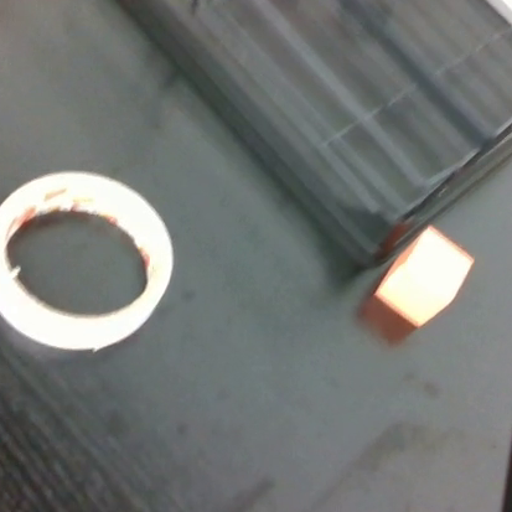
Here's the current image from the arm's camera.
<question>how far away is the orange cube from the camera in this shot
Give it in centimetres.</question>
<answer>45.3 centimeters</answer>
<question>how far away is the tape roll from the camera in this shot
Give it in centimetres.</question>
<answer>41.7 centimeters</answer>
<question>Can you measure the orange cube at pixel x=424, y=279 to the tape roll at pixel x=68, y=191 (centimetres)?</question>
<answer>21.3 centimeters</answer>
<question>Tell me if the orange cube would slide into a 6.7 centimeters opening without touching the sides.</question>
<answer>yes</answer>
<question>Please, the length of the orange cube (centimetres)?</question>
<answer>7.3 centimeters</answer>
